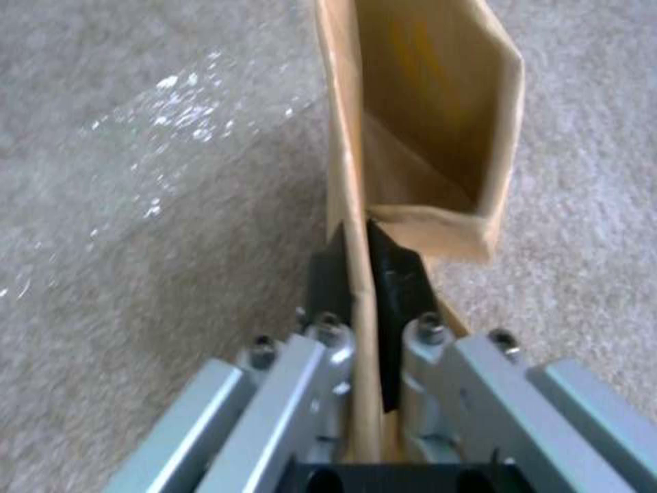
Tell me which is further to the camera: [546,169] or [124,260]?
[546,169]

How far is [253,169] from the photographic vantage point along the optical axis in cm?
17.3

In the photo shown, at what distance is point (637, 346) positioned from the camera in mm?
242

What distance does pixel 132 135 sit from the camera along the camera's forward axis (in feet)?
0.51

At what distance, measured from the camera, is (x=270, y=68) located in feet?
0.61

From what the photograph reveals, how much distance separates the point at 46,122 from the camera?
0.479 ft

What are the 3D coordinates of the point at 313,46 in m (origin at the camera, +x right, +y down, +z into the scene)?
(-0.010, -0.089, 0.196)

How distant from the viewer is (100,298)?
0.470 ft

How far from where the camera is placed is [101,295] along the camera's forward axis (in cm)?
14.4

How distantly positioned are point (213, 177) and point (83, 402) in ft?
0.30

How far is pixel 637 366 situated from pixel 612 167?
4.49 inches

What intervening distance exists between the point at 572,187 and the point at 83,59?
0.31m

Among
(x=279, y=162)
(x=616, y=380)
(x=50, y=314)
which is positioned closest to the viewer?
(x=50, y=314)

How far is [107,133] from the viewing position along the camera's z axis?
0.15 meters

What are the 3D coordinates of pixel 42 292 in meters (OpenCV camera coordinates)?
(-0.118, 0.014, 0.137)

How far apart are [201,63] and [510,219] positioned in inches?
7.90

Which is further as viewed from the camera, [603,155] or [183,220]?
[603,155]
